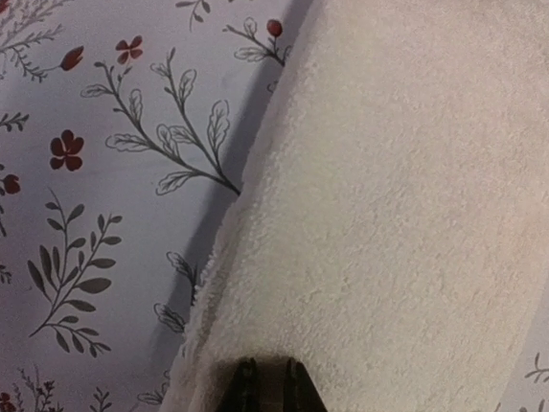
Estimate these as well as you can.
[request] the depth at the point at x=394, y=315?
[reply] roughly 9.8 cm
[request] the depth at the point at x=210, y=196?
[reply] roughly 10.7 cm
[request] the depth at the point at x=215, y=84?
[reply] roughly 10.8 cm
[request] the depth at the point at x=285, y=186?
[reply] roughly 9.9 cm
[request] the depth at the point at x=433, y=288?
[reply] roughly 9.9 cm
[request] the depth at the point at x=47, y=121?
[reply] roughly 10.5 cm
